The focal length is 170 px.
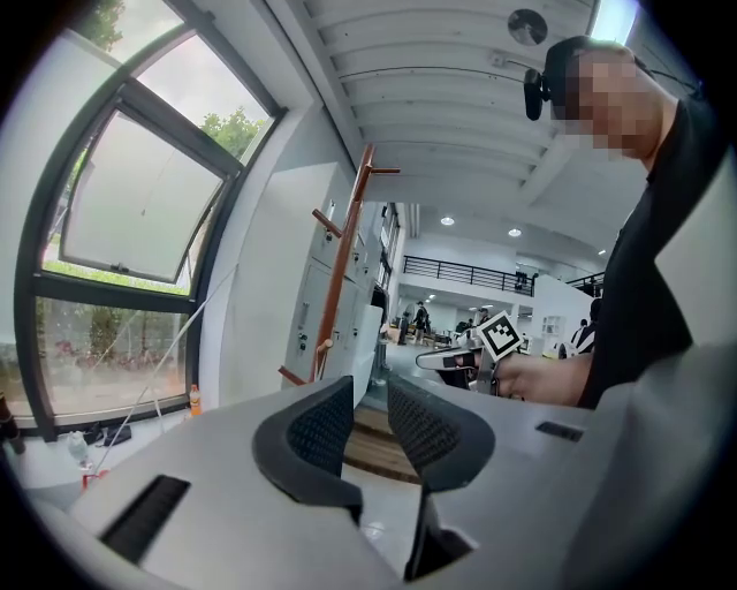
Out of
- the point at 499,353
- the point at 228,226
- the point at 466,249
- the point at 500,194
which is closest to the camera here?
the point at 499,353

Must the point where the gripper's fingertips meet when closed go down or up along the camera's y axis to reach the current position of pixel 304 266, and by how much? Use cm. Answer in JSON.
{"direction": "up", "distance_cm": 15.5}

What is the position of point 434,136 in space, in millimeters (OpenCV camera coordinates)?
(640, -1531, 1288)

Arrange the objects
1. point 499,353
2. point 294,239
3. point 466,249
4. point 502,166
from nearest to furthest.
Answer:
1. point 499,353
2. point 294,239
3. point 502,166
4. point 466,249

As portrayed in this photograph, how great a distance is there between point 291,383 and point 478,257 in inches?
186.25

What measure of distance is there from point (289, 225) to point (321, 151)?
38.87 inches

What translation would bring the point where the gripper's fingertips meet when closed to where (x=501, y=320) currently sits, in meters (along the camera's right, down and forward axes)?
(0.224, -0.006, 0.150)

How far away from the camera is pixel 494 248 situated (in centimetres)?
384.4

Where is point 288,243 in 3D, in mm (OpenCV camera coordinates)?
(-329, -206, 663)

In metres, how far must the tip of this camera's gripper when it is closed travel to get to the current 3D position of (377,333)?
1.853

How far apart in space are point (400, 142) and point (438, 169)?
22.48 inches

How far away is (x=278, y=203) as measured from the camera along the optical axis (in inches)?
28.51

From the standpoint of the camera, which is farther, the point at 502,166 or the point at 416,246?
the point at 416,246

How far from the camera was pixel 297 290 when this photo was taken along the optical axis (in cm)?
61.9

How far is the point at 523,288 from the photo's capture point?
368.9 cm

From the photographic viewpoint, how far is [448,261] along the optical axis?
4152 millimetres

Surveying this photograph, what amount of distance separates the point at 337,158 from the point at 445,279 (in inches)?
139.89

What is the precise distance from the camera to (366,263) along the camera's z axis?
4.356 ft

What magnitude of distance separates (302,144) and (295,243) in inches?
34.82

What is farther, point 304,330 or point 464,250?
point 464,250

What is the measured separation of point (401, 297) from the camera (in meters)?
4.301

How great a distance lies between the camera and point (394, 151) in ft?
5.300

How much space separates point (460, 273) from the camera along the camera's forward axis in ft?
13.258

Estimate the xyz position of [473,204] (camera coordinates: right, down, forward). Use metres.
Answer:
(1.320, -1.124, 1.854)

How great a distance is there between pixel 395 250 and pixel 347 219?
3876mm

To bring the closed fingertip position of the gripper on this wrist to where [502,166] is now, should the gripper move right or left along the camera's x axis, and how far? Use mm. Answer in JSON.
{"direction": "right", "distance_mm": 1422}

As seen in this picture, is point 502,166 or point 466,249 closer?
point 502,166
